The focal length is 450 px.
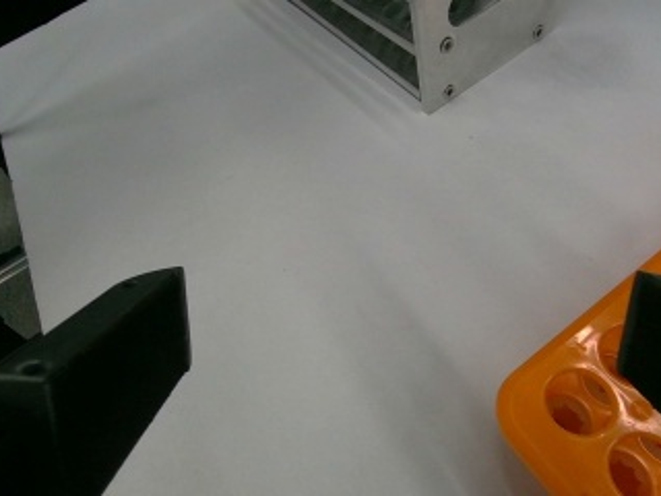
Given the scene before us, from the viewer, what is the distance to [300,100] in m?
0.301

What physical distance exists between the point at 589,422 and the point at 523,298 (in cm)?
7.5

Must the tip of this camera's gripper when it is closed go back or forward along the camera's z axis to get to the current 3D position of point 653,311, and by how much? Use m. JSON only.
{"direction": "back", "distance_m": 0.033}

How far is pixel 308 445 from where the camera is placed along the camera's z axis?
0.187 metres

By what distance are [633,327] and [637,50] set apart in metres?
0.237

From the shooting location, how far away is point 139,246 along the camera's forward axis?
0.897ft

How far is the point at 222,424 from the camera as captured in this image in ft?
0.665

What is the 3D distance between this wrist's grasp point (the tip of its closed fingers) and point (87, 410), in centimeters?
7.0

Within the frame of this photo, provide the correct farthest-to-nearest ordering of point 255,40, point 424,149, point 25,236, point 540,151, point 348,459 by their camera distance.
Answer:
1. point 255,40
2. point 25,236
3. point 424,149
4. point 540,151
5. point 348,459

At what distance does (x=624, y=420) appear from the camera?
4.69 inches

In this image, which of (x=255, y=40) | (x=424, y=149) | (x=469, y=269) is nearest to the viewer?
(x=469, y=269)

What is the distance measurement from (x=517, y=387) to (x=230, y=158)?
0.224 m

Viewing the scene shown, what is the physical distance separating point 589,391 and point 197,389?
16.6 cm

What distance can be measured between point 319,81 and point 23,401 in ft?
0.930

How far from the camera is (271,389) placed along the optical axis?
0.204 m

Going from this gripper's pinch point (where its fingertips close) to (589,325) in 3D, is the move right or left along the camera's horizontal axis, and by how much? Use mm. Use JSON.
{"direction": "right", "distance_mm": 65}

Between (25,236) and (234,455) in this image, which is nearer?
(234,455)

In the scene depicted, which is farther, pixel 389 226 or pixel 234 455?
pixel 389 226

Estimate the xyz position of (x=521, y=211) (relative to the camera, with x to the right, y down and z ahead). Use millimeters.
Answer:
(93, -18, 214)

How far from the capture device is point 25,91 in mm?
401

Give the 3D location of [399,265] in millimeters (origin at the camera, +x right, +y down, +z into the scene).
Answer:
(34, 9, 218)

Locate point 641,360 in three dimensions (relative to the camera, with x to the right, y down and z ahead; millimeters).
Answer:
(59, 22, 82)

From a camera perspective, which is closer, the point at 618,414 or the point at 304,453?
the point at 618,414

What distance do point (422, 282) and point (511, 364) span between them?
0.176 feet

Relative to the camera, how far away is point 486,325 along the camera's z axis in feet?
0.626

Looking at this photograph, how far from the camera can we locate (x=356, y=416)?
0.615ft

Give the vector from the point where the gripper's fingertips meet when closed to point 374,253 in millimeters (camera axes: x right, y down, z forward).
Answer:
(7, -4, 114)
